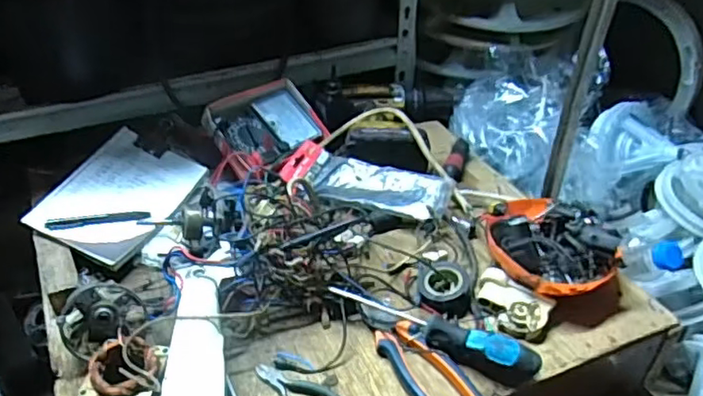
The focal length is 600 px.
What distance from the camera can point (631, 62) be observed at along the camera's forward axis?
46.10 inches

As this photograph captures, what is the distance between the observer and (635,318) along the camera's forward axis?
69.6cm

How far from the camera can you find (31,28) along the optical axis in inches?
32.46

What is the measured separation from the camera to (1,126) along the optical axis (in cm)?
88.0

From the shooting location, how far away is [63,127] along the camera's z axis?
0.91 m

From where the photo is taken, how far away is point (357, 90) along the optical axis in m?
1.03

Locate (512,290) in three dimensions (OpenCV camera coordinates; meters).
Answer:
(0.176, 0.104, 0.693)

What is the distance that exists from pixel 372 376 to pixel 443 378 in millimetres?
73

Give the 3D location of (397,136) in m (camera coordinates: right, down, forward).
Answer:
(0.061, -0.086, 0.867)

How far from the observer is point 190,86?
0.96m

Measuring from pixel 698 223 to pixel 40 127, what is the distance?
0.95 meters

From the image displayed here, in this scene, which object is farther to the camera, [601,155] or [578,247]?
[601,155]

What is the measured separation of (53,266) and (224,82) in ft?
1.40

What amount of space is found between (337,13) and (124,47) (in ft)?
1.26

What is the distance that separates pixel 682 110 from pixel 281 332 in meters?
0.86

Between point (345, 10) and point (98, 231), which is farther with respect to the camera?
point (345, 10)

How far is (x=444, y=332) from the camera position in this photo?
0.63 meters

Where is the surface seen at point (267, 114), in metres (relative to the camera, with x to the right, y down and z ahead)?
(-0.128, -0.125, 0.904)

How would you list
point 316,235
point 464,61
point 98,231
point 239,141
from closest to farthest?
point 316,235 → point 98,231 → point 239,141 → point 464,61

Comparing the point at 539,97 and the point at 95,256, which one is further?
the point at 539,97

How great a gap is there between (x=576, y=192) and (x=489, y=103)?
7.39 inches

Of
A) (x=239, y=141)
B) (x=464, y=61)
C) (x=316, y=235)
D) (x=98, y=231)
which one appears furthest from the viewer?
(x=464, y=61)

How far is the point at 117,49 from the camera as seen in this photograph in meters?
1.05
